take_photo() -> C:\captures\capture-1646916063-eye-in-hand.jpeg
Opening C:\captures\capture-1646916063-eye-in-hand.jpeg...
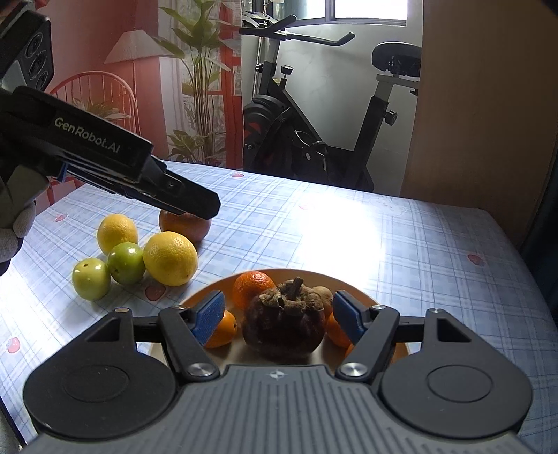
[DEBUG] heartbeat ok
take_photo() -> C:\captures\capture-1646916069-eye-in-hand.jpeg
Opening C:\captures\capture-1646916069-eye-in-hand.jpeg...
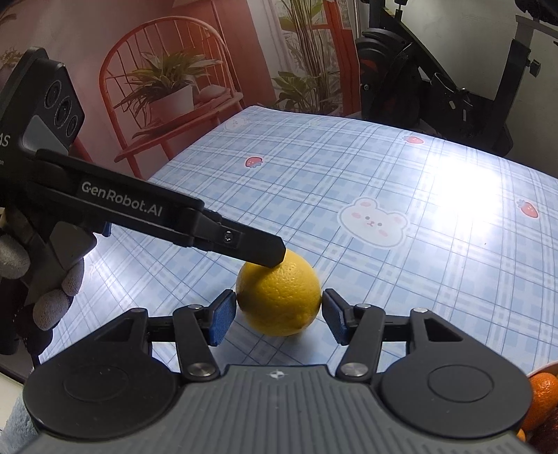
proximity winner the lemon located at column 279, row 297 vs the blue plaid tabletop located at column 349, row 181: the lemon
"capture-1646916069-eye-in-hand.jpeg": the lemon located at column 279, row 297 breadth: 1.7 inches
